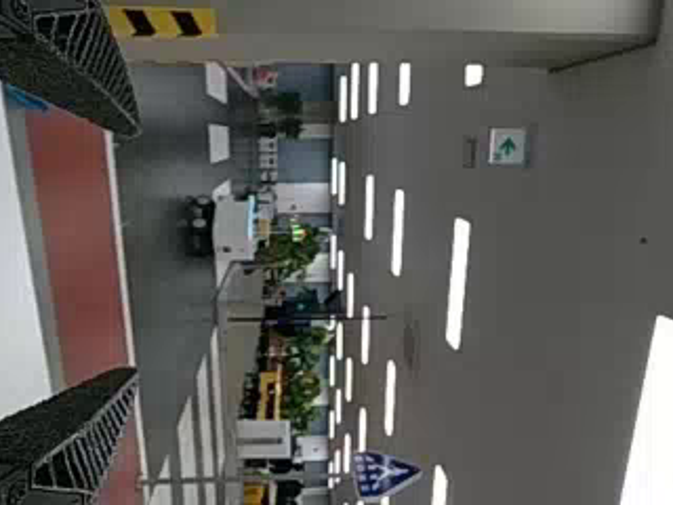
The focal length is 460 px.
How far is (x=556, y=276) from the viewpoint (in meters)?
2.80

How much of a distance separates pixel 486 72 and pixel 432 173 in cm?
157.1

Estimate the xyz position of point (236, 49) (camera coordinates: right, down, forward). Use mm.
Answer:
(-505, -1023, 2264)

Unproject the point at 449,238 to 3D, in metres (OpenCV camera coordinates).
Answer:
(1.148, -0.140, 4.720)

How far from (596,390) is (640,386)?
330 millimetres

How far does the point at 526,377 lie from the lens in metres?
3.19

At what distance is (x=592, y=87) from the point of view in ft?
8.03

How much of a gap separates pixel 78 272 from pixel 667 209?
9.204 feet

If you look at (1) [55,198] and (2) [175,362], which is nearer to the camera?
(1) [55,198]

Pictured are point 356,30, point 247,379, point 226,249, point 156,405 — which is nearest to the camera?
point 356,30

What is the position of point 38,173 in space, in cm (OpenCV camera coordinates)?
(-133.1, -35.3, 197.1)

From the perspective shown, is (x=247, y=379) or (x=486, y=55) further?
(x=247, y=379)

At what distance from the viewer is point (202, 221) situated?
5.13 meters

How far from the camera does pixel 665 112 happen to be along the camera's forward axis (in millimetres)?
1975

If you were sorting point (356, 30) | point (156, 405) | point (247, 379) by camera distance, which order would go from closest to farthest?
point (356, 30) → point (156, 405) → point (247, 379)

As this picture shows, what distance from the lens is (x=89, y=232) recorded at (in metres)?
2.49

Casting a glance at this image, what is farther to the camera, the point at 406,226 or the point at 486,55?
the point at 406,226

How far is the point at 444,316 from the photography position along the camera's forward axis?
192.50 inches

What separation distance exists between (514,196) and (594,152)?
90.4 cm

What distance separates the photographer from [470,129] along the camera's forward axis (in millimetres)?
4148

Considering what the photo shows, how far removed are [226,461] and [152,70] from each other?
19.172ft

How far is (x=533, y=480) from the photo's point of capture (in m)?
3.11

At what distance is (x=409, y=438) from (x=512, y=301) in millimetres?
3700
